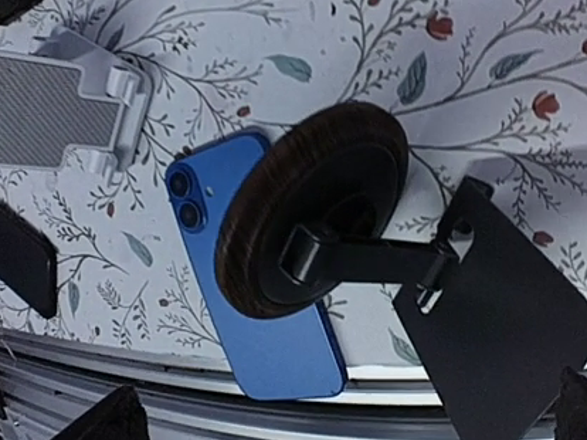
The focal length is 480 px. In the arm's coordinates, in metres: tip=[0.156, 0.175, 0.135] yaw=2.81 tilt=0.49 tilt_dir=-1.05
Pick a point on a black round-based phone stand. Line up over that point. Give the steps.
Black round-based phone stand: pixel (335, 173)
Spot straight below the gripper: (442, 271)
Error right in the image ≈ -0.029 m
Error up in the image ≈ 0.043 m
Image right, in the arm's axes = (cos(yaw), sin(yaw)) = (cos(2.81), sin(2.81)) = (-0.946, 0.326)
Image up, in the arm's axes = (-sin(yaw), cos(yaw)) = (-0.326, -0.946)
Move = error right × image right + error up × image up = -0.029 × (-0.946, 0.326) + 0.043 × (-0.326, -0.946) = (0.013, -0.050) m
Goal = tip + move = (0.156, 0.175) + (0.013, -0.050) = (0.169, 0.125) m
Length of the move = √(0.013² + (-0.050)²) = 0.052 m
Already lined up (within 0.02 m)? 0.052 ≥ 0.02, so no
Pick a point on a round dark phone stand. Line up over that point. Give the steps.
Round dark phone stand: pixel (495, 322)
Spot straight below the gripper: (442, 271)
Error right in the image ≈ 0.023 m
Error up in the image ≈ -0.010 m
Image right, in the arm's axes = (cos(yaw), sin(yaw)) = (cos(2.81), sin(2.81)) = (-0.946, 0.326)
Image up, in the arm's axes = (-sin(yaw), cos(yaw)) = (-0.326, -0.946)
Move = error right × image right + error up × image up = 0.023 × (-0.946, 0.326) + (-0.010) × (-0.326, -0.946) = (-0.018, 0.017) m
Goal = tip + move = (0.156, 0.175) + (-0.018, 0.017) = (0.138, 0.192) m
Length of the move = √((-0.018)² + 0.017²) = 0.025 m
Already lined up (within 0.02 m)? 0.025 ≥ 0.02, so no
